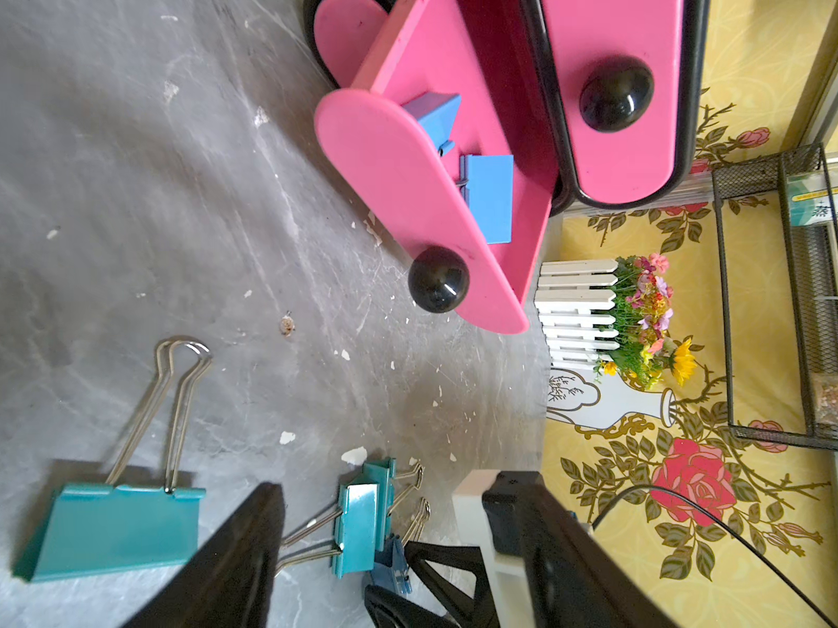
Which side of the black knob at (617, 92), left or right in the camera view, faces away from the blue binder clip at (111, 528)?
right
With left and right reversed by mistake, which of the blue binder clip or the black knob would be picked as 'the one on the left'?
the black knob
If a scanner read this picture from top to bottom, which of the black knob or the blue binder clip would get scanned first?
the black knob
